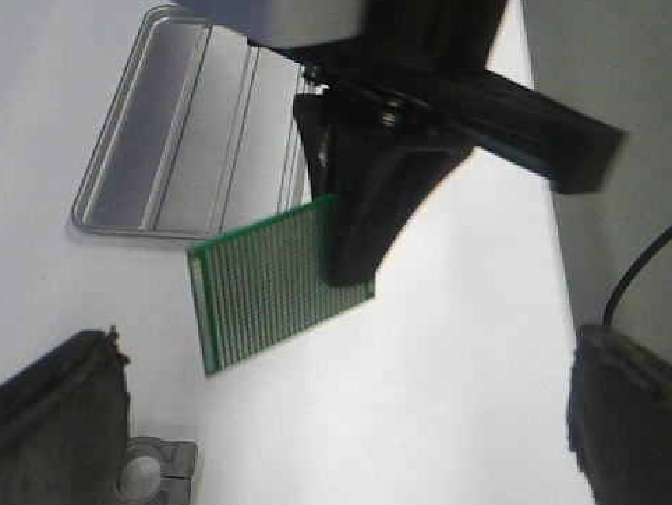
How far into the scene is the surface at (349, 190), counting from the camera? No need to be exact. -> 0.22 m
Determine whether the board located at (268, 283) is positioned farther from the camera than the tray located at (179, 120). -> No
For this image, determine the depth of the surface at (271, 147). No need to be exact. -> 0.50 m
Which is nearer in depth, the surface at (463, 385) or the surface at (476, 71)? -> The surface at (476, 71)
Tell me the distance from the camera to the surface at (529, 257). No need to be exact. -> 0.45 m
How far back from the lens is the surface at (481, 83)? No need to be exact. -> 0.20 m
